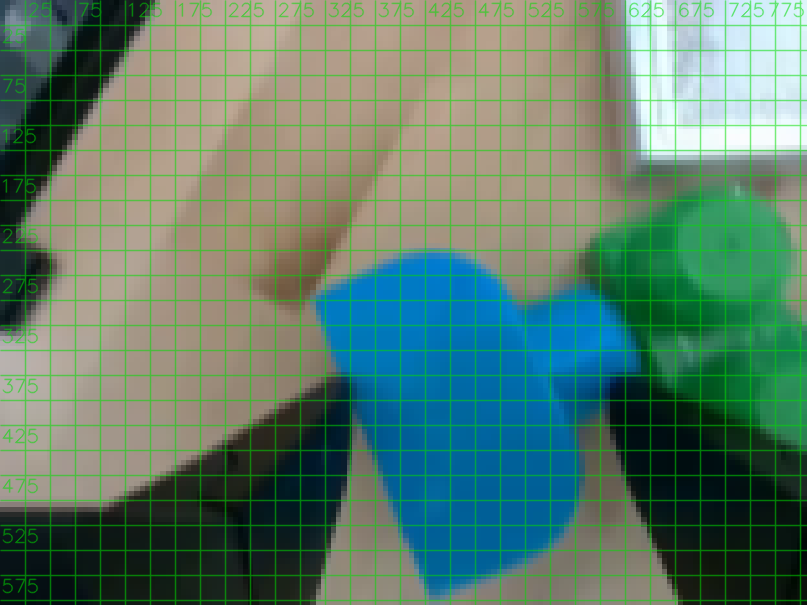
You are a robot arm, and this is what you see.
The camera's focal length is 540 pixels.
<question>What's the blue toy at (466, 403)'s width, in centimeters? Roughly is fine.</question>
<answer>6</answer>
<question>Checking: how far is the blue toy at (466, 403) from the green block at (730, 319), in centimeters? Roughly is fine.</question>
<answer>5</answer>
